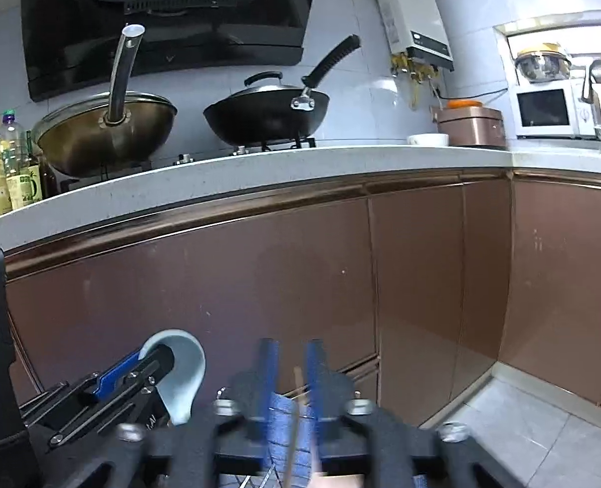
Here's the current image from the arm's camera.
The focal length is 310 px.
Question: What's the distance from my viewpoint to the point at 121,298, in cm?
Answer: around 33.3 centimeters

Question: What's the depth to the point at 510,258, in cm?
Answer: around 80.7 centimeters

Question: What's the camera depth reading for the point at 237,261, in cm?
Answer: around 40.2 centimeters

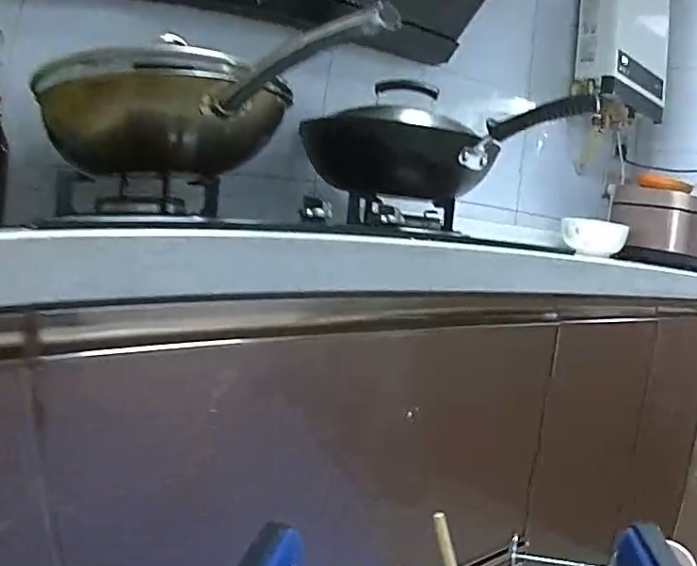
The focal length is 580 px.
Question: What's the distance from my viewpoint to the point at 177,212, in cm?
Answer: around 67.4 centimeters

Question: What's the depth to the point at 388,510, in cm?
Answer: around 54.3 centimeters

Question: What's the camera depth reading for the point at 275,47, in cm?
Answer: around 101.3 centimeters

